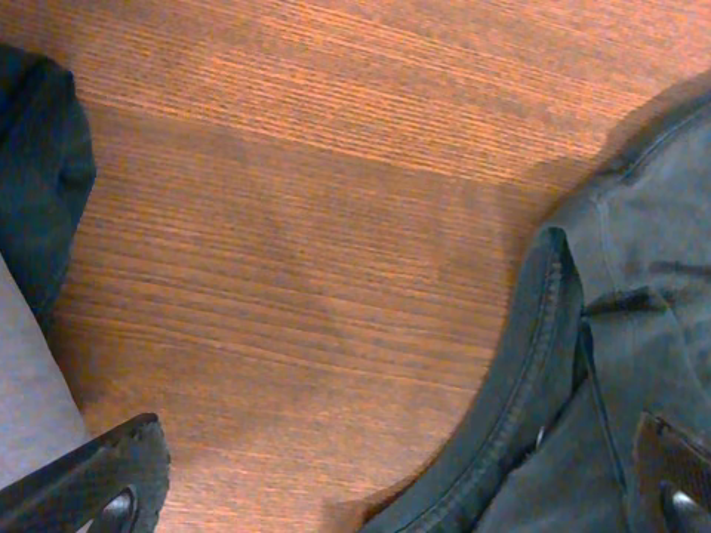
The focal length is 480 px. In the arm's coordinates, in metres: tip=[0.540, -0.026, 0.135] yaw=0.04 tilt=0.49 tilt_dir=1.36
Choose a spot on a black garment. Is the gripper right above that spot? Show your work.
Black garment: pixel (9, 131)
Where the gripper would land: (364, 342)
Offset right in the picture ≈ -0.128 m
Offset up in the picture ≈ 0.082 m
Picture right, in the arm's axes = (cos(yaw), sin(yaw)) = (cos(0.04), sin(0.04)) = (0.999, 0.040)
Picture up, in the arm's axes = (-sin(yaw), cos(yaw)) = (-0.040, 0.999)
Move = offset right * picture right + offset up * picture up = -0.128 * (0.999, 0.040) + 0.082 * (-0.040, 0.999) = (-0.131, 0.077) m
New position = tip + move = (0.540, -0.026) + (-0.131, 0.077) = (0.409, 0.051) m
Distance to move = sqrt((-0.131)^2 + 0.077^2) = 0.152 m
Lined up (within 0.02 m)? 0.152 >= 0.02, so no
